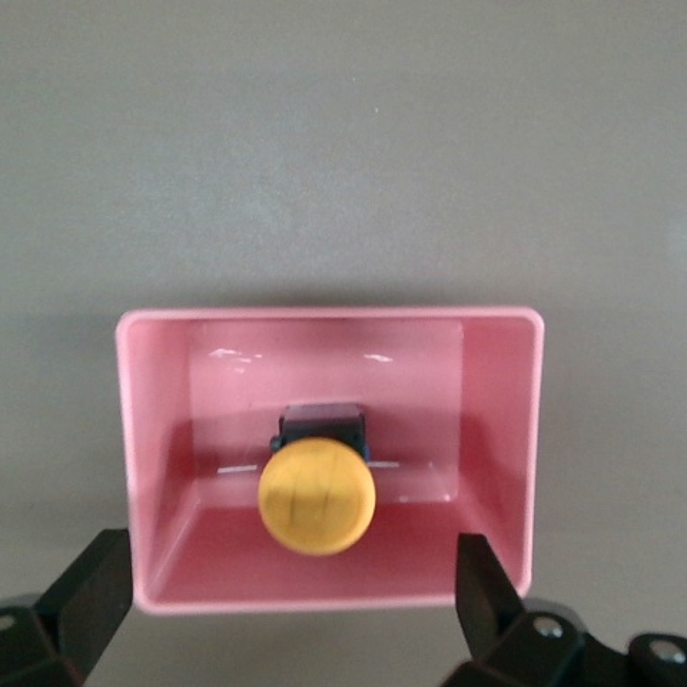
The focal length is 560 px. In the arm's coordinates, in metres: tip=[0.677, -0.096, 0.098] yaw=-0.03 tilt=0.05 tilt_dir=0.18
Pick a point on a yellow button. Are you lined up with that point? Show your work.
Yellow button: at (318, 494)
Spot straight below the gripper: (299, 526)
Gap right in the image: about 0.007 m
Gap up in the image: about 0.010 m
Image right, in the arm's axes = (cos(yaw), sin(yaw)) = (cos(-0.03), sin(-0.03)) = (1.000, -0.030)
Image up, in the arm's axes = (-sin(yaw), cos(yaw)) = (0.030, 1.000)
Move = gap right * image right + gap up * image up = 0.007 * (1.000, -0.030) + 0.010 * (0.030, 1.000) = (0.007, 0.010) m
Target = tip + move = (0.677, -0.096) + (0.007, 0.010) = (0.684, -0.086) m
Distance to move = sqrt(0.007^2 + 0.010^2) = 0.012 m
Lined up (within 0.02 m)? 0.012 < 0.02, so yes
